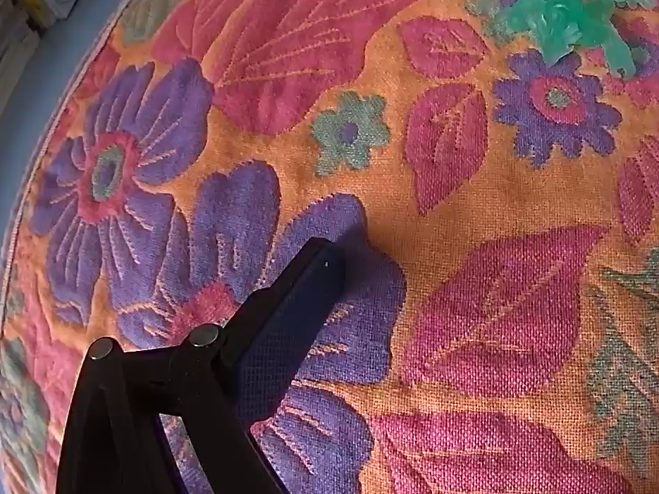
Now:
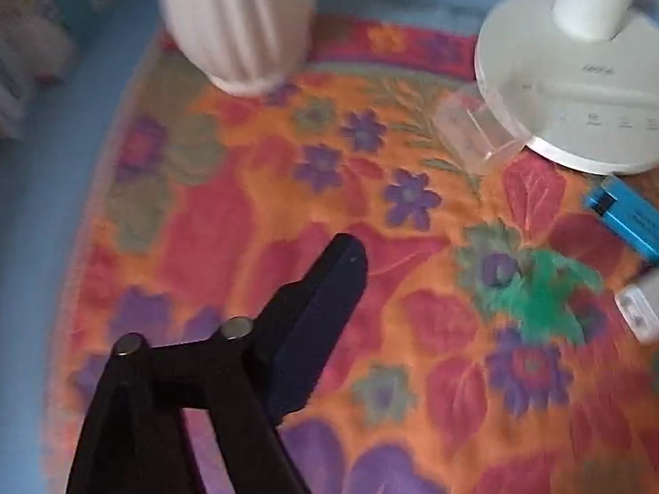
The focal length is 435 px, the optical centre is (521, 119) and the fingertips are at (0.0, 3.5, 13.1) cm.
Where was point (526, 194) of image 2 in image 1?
out of view
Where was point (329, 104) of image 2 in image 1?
out of view
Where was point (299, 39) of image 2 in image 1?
out of view
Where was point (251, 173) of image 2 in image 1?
out of view
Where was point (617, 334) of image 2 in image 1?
out of view
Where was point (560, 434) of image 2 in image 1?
[601, 201]
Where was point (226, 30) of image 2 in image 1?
out of view
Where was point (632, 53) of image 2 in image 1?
out of view
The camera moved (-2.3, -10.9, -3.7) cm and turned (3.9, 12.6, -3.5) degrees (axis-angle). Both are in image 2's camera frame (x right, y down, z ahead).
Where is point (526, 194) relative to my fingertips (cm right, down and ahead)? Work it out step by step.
Same point in image 1: out of view, so can't triangulate
Estimated depth: about 22.7 cm
Right of the camera = (x - centre x) * depth / focal length = (526 - 521) * 22.7 / 435 = 0.3 cm
Down from the camera = (y - centre y) * depth / focal length = (194 - 119) * 22.7 / 435 = 3.9 cm
From the fingertips = (right, down, depth) - fingertips = (0.3, 3.9, 22.7) - (0.0, 3.5, 13.1) = (0.3, 0.4, 9.6) cm
Is that point where the fingertips would close? no
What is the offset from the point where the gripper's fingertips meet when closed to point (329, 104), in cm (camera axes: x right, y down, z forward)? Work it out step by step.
Same point in image 1: out of view, so can't triangulate
Estimated depth: about 22.8 cm
Right of the camera: about -10.8 cm
Down from the camera: about -0.8 cm
From the fingertips = (right, down, depth) - fingertips = (-10.8, -0.8, 22.8) - (0.0, 3.5, 13.1) = (-10.8, -4.3, 9.7) cm
Is that point where the fingertips would close? no
